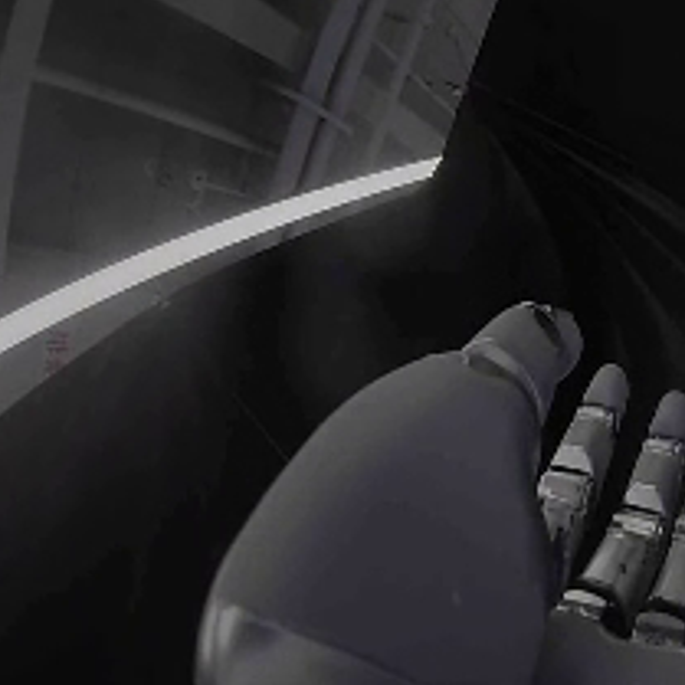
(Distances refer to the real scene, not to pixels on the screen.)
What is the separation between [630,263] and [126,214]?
8.150 feet

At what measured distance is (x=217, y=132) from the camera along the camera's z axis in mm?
2447

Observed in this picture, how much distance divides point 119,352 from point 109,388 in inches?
2.99

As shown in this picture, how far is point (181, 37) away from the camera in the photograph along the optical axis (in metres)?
2.01

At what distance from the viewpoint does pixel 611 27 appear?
3.515 ft

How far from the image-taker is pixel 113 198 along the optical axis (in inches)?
91.71

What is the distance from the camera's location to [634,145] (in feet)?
3.35

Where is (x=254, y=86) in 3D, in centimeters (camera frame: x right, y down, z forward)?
(-55.0, -114.7, 244.4)

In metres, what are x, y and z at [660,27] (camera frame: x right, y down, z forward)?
(0.876, -0.762, 0.956)

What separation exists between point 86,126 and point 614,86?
227.2cm

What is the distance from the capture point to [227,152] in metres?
2.60

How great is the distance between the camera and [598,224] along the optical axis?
0.98 metres

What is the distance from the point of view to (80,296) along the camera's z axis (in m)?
1.36

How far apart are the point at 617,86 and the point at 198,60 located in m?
1.97

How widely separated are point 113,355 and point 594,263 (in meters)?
1.04

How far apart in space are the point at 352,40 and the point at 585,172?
6.493ft

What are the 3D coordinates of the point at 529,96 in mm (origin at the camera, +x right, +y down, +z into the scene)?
(568, -640, 1266)

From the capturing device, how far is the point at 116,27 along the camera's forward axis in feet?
5.78
